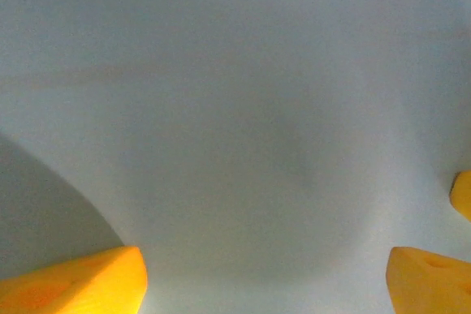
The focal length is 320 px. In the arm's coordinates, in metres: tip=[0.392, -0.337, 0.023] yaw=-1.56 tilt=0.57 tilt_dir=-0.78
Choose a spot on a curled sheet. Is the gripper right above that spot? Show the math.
Curled sheet: at (262, 112)
Where the gripper would land: (245, 245)
Error right in the picture ≈ 0.005 m
Error up in the picture ≈ 0.044 m
Picture right, in the arm's axes = (cos(yaw), sin(yaw)) = (cos(-1.56), sin(-1.56)) = (0.011, -1.000)
Picture up, in the arm's axes = (-sin(yaw), cos(yaw)) = (1.000, 0.011)
Move = error right × picture right + error up × picture up = 0.005 × (0.011, -1.000) + 0.044 × (1.000, 0.011) = (0.044, -0.005) m
Goal = tip + move = (0.392, -0.337) + (0.044, -0.005) = (0.436, -0.342) m
Length of the move = √(0.044² + (-0.005)²) = 0.044 m
Lined up (within 0.02 m)? 0.044 ≥ 0.02, so no
